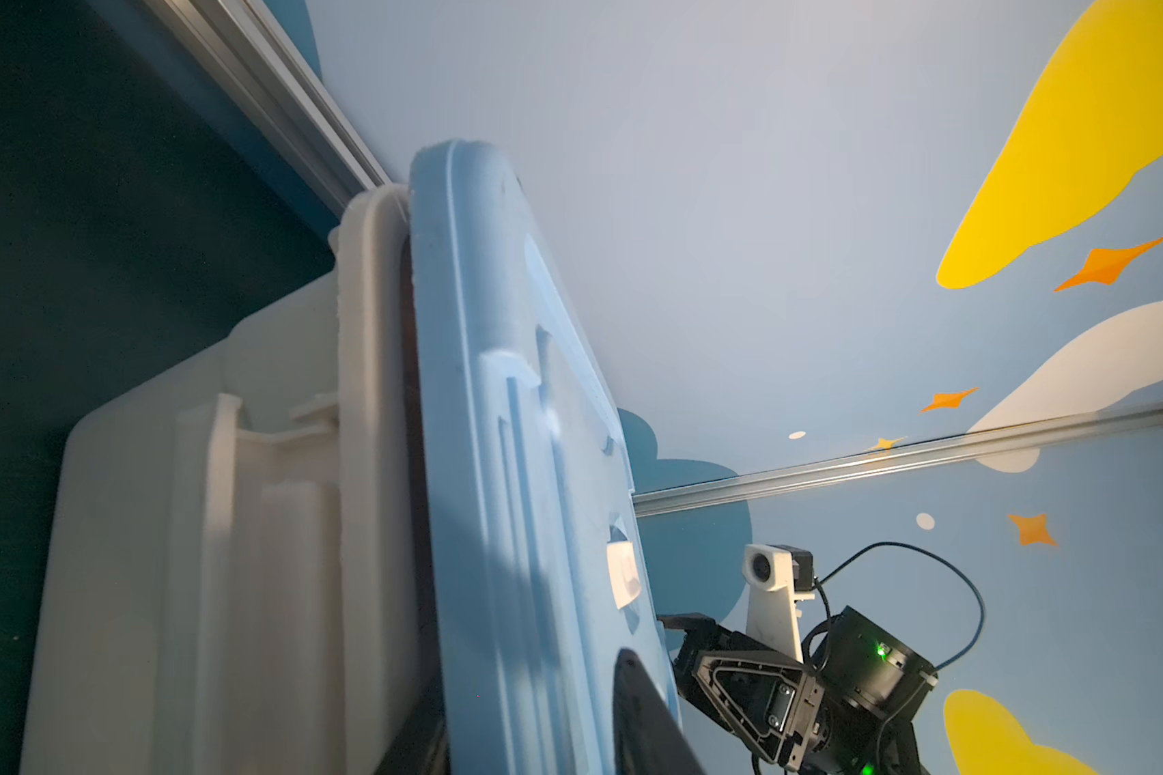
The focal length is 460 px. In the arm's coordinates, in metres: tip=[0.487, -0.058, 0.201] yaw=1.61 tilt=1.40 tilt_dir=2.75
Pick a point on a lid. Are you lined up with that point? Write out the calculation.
Lid: at (493, 381)
Going straight down, the gripper lands at: (104, 710)
Gap right in the image ≈ -0.040 m (measured in the arm's xy plane; from this camera angle, the point appears right of the landing spot)
Gap up in the image ≈ 0.040 m
Image right, in the arm's axes = (cos(yaw), sin(yaw)) = (cos(1.61), sin(1.61)) = (-0.039, 0.999)
Image up, in the arm's axes = (-sin(yaw), cos(yaw)) = (-0.999, -0.039)
Move = gap right × image right + gap up × image up = -0.040 × (-0.039, 0.999) + 0.040 × (-0.999, -0.039) = (-0.038, -0.042) m
New position = tip + move = (0.487, -0.058) + (-0.038, -0.042) = (0.449, -0.100) m
Distance to move = √((-0.038)² + (-0.042)²) = 0.057 m
Lined up (within 0.02 m)? 0.057 ≥ 0.02, so no
